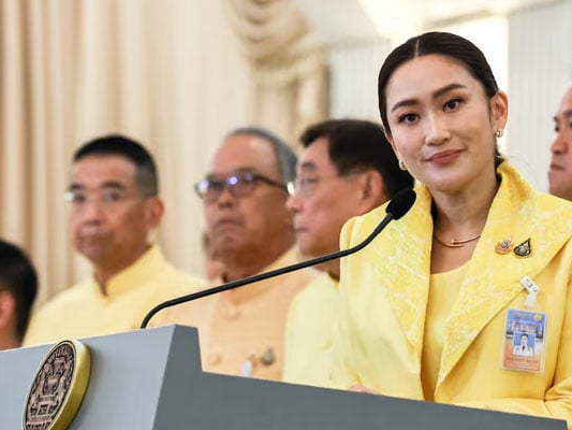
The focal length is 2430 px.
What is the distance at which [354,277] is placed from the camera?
15.1 ft

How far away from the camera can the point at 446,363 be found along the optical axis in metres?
4.19

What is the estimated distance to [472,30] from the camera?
39.9ft

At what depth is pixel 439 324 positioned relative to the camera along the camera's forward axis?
4317 millimetres

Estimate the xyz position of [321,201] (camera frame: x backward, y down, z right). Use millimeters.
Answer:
(-7042, -39, 103)

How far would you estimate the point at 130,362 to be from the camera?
3314 mm

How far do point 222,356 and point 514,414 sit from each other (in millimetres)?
4421

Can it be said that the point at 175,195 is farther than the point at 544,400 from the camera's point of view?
Yes

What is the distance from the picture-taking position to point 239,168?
27.4 ft

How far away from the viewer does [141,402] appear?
3.17m

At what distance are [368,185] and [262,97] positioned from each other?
21.9ft

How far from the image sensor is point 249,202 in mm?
8257

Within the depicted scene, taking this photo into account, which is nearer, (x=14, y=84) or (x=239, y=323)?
(x=239, y=323)

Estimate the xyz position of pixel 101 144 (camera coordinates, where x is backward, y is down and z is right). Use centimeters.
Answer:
(-922, -27, -70)

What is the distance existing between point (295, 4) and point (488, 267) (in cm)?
917

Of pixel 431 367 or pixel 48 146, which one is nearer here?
pixel 431 367

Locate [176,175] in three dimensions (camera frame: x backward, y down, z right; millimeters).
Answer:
(-13292, -214, -598)

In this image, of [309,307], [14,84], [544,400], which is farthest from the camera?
[14,84]

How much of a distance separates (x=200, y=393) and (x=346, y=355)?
139 centimetres

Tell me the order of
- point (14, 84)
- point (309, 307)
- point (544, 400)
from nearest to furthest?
point (544, 400), point (309, 307), point (14, 84)

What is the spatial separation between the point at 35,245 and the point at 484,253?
853 cm

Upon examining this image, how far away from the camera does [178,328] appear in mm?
3211

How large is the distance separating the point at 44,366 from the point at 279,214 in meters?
4.74
